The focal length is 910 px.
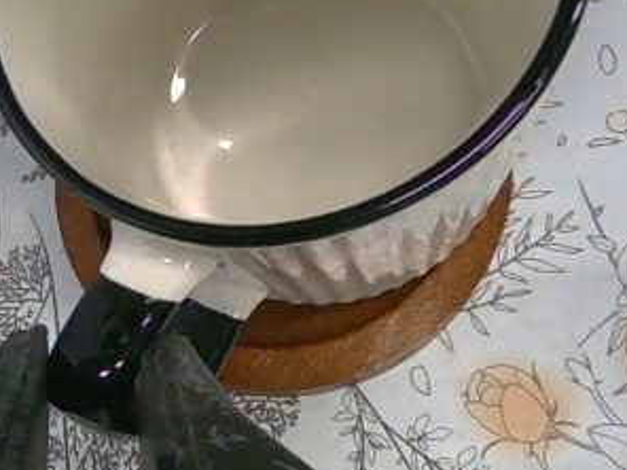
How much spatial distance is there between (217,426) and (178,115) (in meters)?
0.119

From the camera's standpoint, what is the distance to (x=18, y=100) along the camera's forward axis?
5.15 inches

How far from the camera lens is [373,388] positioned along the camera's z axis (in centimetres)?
22.0

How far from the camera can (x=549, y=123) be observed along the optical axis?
238 millimetres

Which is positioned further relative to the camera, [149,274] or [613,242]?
[613,242]

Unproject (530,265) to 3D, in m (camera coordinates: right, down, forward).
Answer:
(0.049, 0.007, 0.227)

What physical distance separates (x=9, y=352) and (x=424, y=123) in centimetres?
10.7

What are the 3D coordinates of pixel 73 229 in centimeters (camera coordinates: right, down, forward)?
(-6.1, -0.1, 22.6)

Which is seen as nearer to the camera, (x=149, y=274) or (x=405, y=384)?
(x=149, y=274)

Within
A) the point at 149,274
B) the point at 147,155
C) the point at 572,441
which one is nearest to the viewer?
the point at 149,274

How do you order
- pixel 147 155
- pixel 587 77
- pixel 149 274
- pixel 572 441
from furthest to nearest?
pixel 587 77 > pixel 572 441 > pixel 147 155 > pixel 149 274

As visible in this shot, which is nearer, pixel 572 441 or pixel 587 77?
pixel 572 441

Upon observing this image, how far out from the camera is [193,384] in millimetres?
112

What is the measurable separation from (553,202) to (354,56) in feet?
0.206

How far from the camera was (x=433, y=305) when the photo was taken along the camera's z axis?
21.6 centimetres

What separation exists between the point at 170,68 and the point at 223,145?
0.82 inches

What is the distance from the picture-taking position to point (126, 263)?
0.445 ft

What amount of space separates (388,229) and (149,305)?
3.7cm

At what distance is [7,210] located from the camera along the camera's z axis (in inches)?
9.25

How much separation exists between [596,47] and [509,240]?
2.15 inches

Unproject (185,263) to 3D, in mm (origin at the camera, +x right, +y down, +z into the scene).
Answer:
(-19, 4, 135)

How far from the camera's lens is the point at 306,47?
0.675 feet

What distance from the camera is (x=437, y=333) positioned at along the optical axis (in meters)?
0.222
